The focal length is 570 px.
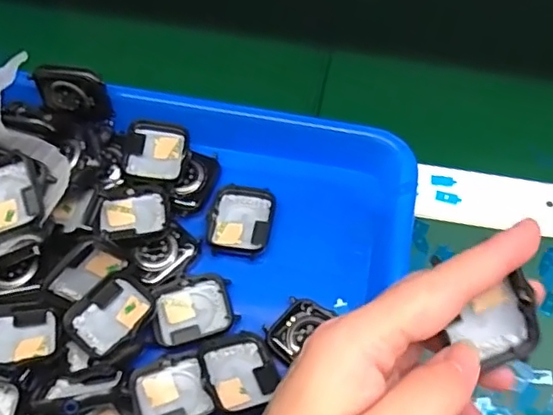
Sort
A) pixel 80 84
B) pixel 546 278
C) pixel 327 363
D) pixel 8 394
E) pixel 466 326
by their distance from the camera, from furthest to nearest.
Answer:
pixel 80 84 → pixel 546 278 → pixel 8 394 → pixel 466 326 → pixel 327 363

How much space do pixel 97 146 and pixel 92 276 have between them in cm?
7.6

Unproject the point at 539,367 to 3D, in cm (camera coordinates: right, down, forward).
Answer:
(14.9, 9.1, 31.0)

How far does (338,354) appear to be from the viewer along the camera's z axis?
0.18 metres

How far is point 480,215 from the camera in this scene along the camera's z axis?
1.172 feet

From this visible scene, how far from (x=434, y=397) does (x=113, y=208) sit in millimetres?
236

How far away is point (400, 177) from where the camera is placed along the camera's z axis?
1.119 feet

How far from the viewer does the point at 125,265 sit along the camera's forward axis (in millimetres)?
333

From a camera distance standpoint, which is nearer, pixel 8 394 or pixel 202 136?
pixel 8 394

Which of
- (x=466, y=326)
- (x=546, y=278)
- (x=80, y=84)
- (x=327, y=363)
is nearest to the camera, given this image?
(x=327, y=363)

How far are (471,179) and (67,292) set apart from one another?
258 millimetres

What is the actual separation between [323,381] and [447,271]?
0.184ft

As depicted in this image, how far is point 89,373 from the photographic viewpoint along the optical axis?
0.987 ft

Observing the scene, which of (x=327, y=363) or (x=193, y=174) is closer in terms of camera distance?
(x=327, y=363)

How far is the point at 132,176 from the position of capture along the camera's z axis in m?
0.35

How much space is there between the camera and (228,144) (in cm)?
37.3

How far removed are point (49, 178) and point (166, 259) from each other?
0.08 metres

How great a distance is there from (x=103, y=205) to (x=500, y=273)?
0.786ft

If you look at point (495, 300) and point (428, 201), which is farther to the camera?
point (428, 201)

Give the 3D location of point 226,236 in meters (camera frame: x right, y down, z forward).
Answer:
(-0.030, 0.018, 0.349)

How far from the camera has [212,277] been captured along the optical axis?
13.01 inches

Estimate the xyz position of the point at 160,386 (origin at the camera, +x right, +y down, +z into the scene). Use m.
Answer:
(-0.061, 0.095, 0.306)

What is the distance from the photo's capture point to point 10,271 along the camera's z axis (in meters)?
0.32
